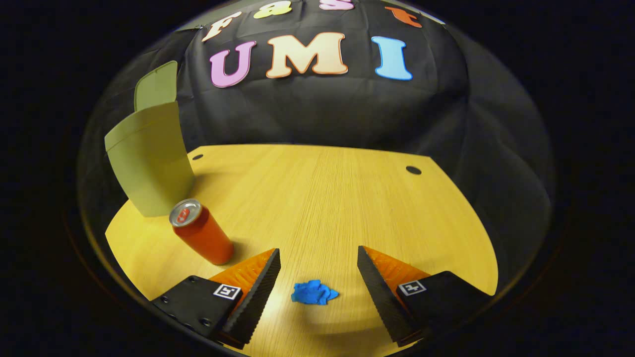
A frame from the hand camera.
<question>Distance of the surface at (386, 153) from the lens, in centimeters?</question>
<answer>57.5 centimeters</answer>
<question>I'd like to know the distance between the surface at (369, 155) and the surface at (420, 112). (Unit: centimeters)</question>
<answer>35.7 centimeters</answer>
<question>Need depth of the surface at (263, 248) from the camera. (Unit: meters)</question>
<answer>0.253 meters</answer>
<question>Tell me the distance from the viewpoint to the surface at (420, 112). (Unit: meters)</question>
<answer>0.510 meters</answer>
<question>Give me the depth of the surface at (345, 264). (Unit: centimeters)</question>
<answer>22.8 centimeters</answer>
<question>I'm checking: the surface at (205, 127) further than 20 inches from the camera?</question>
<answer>yes</answer>
